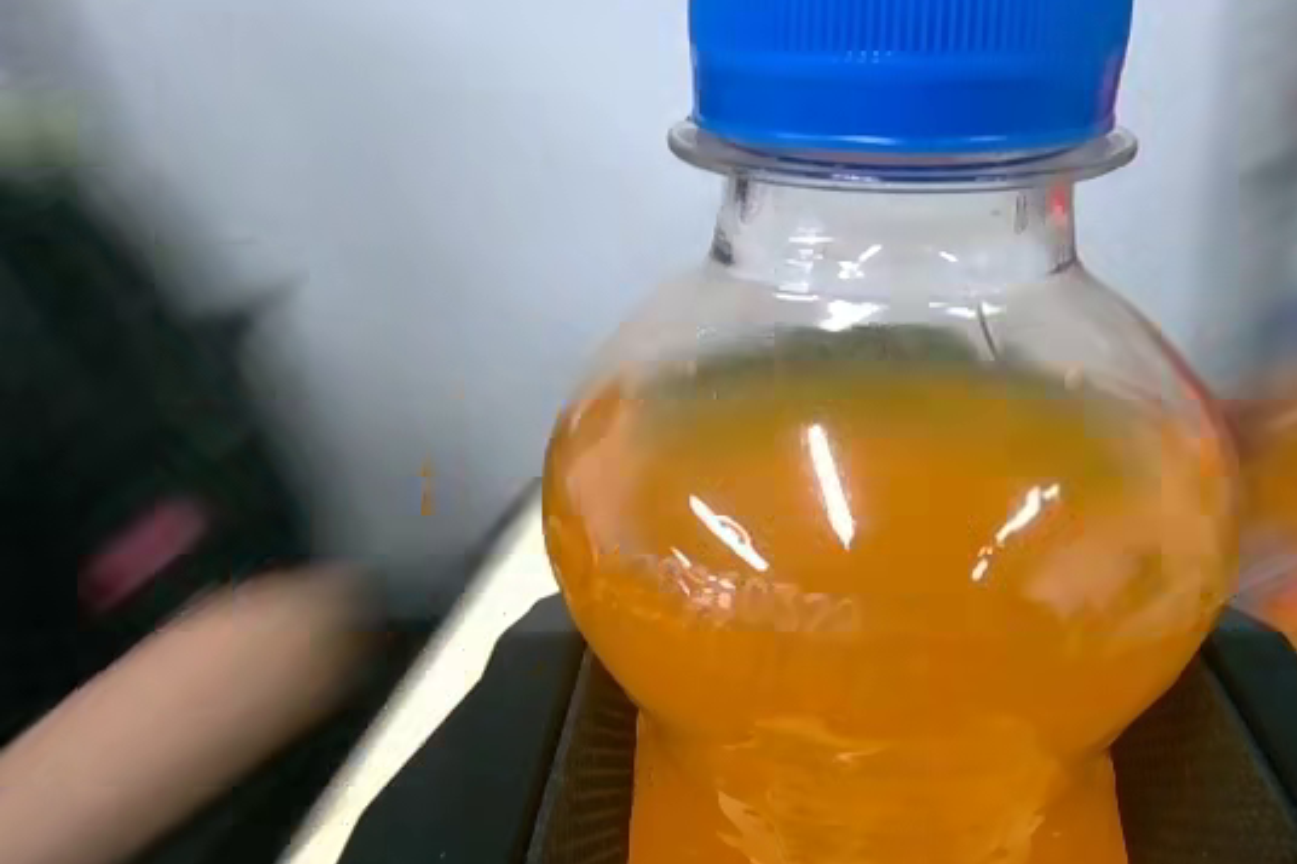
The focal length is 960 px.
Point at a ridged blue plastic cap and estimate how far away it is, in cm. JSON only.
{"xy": [913, 37], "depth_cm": 5.6}
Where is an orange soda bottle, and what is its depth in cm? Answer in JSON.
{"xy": [884, 664], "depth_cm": 6.4}
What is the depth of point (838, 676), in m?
0.065
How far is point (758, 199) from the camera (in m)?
0.067
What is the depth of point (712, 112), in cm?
6.4
